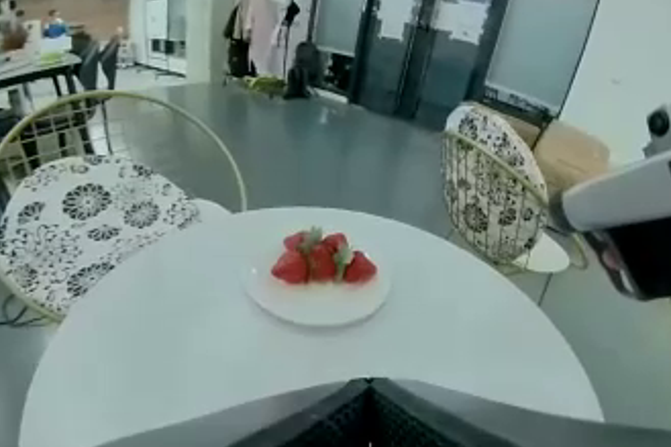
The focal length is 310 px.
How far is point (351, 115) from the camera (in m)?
3.67
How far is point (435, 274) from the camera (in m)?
0.36
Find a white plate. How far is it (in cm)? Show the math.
Pixel: (298, 303)
Endpoints: (245, 281), (387, 297)
Size in pixels = sqrt((387 - 245)**2 + (297 - 281)**2) = 143 px
Real size ~ 13.9 cm
Depth = focal length * real size / size in pixels = 310 * 13.9 / 143 = 30.1 cm
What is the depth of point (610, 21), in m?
1.99
